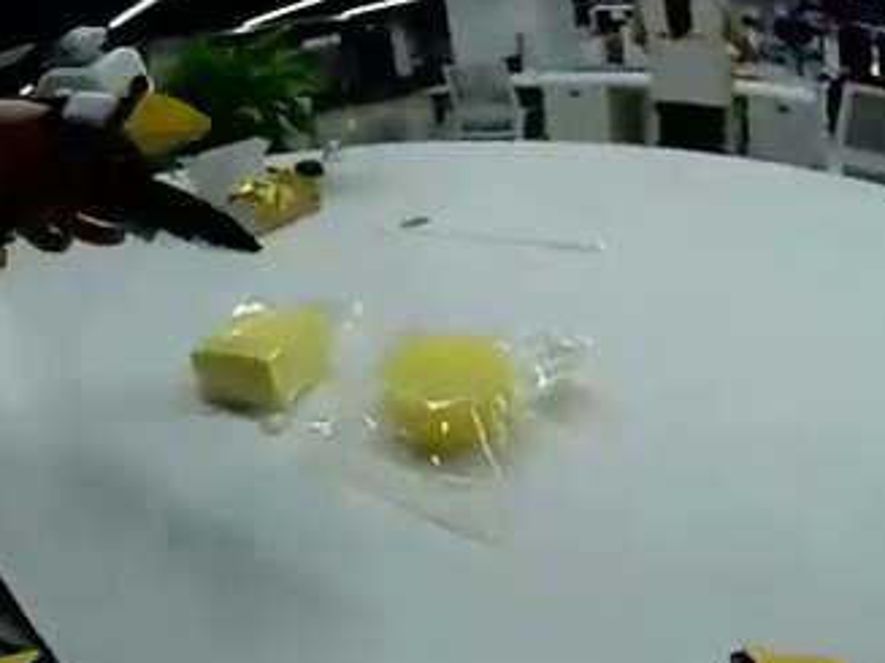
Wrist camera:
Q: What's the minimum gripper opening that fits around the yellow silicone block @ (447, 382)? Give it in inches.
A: 2.8
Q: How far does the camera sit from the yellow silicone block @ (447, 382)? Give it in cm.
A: 31.8
